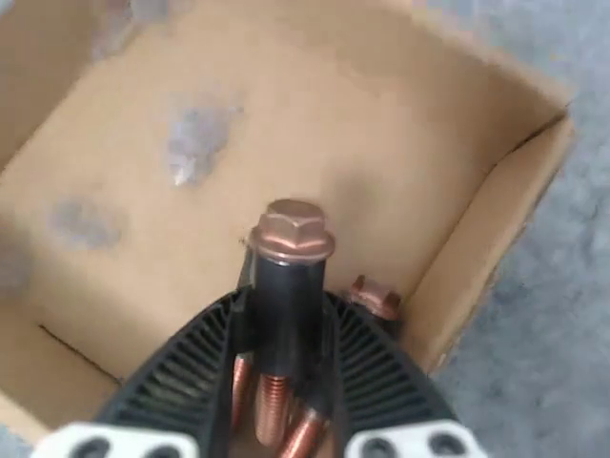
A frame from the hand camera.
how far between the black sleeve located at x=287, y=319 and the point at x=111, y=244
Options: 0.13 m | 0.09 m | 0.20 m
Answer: 0.09 m
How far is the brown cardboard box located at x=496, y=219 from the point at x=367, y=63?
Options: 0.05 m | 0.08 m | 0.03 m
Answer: 0.08 m
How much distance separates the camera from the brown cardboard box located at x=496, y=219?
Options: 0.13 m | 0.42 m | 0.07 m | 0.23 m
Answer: 0.13 m
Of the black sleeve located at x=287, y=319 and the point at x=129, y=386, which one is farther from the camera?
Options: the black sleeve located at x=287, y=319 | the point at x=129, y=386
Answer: the black sleeve located at x=287, y=319
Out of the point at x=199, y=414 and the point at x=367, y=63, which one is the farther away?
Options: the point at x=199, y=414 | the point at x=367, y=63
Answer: the point at x=367, y=63
